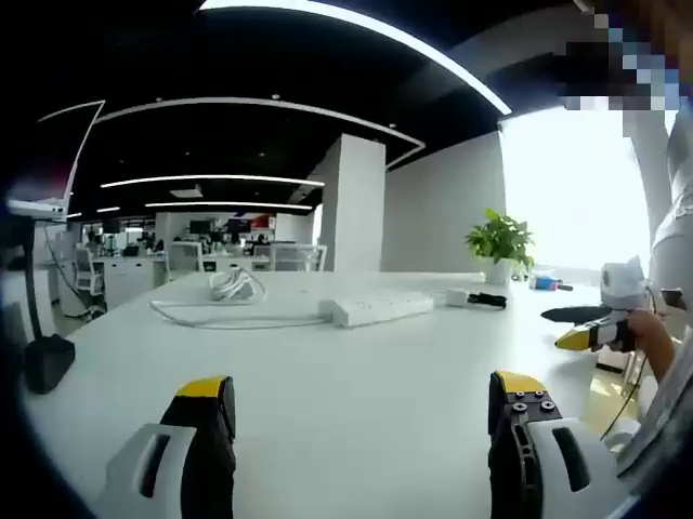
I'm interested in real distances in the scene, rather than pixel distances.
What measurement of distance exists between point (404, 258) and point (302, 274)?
275.8 centimetres

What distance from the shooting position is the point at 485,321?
0.350 metres

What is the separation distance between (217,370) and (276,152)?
4.366 metres

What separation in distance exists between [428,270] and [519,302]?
8.701 ft

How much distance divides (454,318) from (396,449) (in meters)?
0.300

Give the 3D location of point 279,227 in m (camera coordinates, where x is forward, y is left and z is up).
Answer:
(4.954, 1.746, 1.004)

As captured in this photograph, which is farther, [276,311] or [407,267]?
[407,267]

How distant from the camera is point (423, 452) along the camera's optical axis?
0.103 meters

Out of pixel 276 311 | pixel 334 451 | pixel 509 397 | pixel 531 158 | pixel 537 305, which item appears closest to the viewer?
pixel 509 397

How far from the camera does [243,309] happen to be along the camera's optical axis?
1.203ft

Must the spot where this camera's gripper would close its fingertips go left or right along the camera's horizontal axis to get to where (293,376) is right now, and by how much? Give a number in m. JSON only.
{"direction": "left", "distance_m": 0.053}

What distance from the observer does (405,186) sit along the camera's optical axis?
3521 millimetres

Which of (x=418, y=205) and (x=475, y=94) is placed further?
(x=418, y=205)

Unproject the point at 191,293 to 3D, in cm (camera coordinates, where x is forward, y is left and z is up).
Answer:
(44.1, 39.4, -5.2)

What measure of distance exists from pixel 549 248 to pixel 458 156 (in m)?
1.691

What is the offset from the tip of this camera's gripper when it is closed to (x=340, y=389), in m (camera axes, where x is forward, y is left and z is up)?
(0.048, 0.011, -0.048)

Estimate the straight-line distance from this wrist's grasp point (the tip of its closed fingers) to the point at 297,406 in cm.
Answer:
6.8

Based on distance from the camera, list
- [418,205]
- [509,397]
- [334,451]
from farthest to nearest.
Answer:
[418,205] > [334,451] > [509,397]

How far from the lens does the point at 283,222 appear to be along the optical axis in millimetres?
4967

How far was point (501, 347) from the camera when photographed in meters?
0.244

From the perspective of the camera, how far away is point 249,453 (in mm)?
90

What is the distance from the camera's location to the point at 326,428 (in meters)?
0.125

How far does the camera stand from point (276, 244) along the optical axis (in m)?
1.614

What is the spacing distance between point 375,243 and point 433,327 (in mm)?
3008

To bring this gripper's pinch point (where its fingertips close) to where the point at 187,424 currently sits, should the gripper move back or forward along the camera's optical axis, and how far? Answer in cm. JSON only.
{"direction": "back", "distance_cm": 7.3}

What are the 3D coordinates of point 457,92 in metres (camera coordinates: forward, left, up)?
(1.774, -1.122, 1.996)

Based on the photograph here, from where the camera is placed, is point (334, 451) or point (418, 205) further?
point (418, 205)
